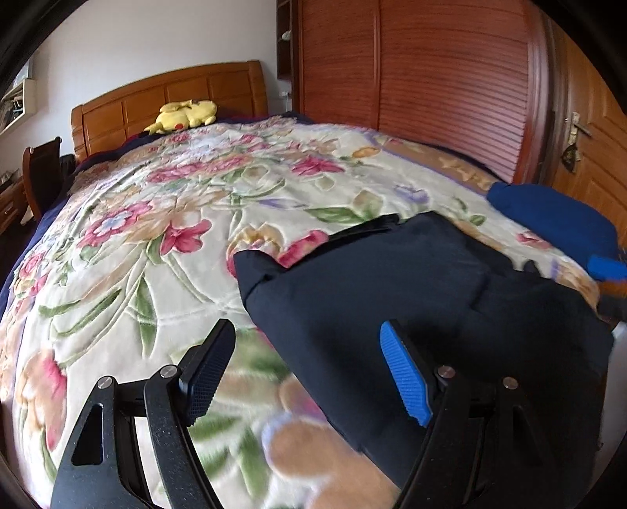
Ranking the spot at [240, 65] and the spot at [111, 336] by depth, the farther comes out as the spot at [240, 65].
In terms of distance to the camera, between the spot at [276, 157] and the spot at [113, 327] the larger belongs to the spot at [276, 157].
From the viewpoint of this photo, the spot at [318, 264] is 0.224 m away.
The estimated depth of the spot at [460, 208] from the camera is 0.434 m.
